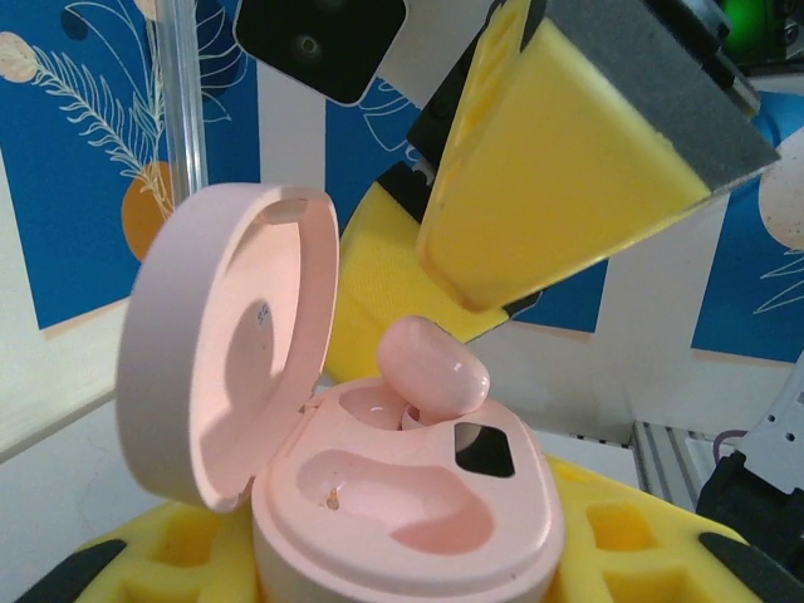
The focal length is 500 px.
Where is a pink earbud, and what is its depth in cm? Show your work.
Pixel: (431, 369)
Opposite edges: (387, 331), (468, 413)
Size in the image = sqrt((468 - 387)^2 + (413 - 331)^2) = 115 px
True size: about 2.2 cm
Depth = focal length * true size / size in the image = 500 * 2.2 / 115 = 9.6 cm
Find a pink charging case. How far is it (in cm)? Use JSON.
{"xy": [447, 503], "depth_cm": 6.9}
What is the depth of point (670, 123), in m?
0.07
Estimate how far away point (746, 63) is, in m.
0.19
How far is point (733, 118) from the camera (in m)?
0.08
